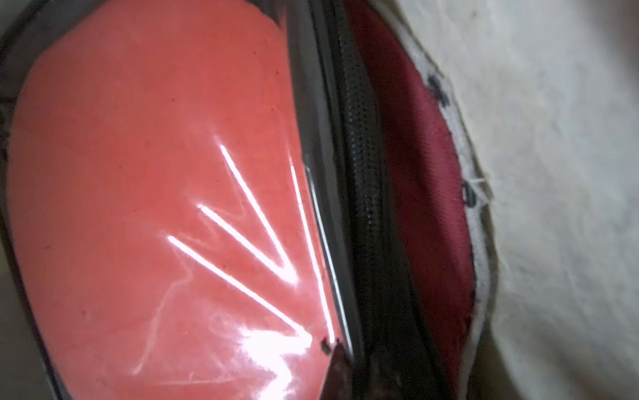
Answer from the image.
What's the depth of point (58, 380) in this frame in cm? 14.6 centimeters
How far away from the viewer does point (90, 397) sit in cm? 14.2 centimeters
does point (210, 385) sit closer to the lens than point (29, 232) does
Return a boolean. True
Estimate the camera's range to point (141, 223). [cm] 12.3 centimeters
I want to know how far point (53, 63) is from the camera. [cm] 12.7 centimeters
